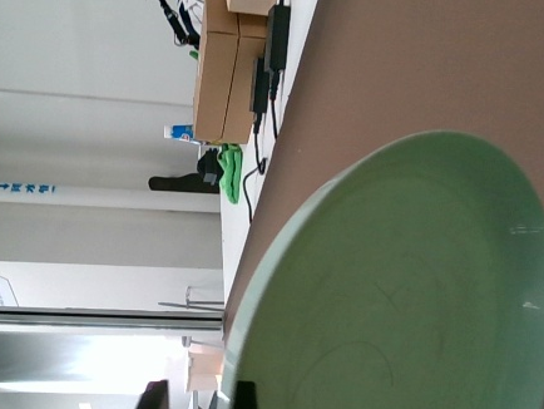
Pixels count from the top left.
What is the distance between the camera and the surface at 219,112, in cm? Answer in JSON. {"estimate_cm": 109.3}
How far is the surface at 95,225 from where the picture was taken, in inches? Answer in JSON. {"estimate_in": 124.8}
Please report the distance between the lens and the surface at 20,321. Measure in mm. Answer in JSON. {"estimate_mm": 1300}
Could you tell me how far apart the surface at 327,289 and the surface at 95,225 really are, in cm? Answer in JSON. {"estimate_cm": 322.4}
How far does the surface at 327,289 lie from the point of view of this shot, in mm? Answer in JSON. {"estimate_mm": 182}
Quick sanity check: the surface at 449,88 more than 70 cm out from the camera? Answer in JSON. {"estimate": false}
